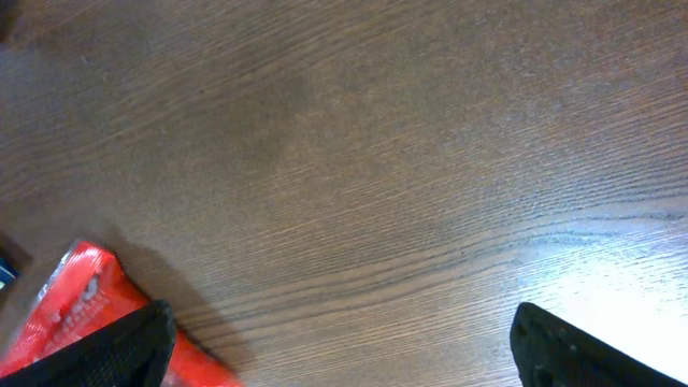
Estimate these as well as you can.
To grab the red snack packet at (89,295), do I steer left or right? That's left.
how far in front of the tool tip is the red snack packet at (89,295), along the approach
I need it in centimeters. I'd say 13.0 centimeters.
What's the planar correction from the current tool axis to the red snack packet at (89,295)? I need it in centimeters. It's 18.8 centimeters to the left and 10.6 centimeters down in the gripper's frame.
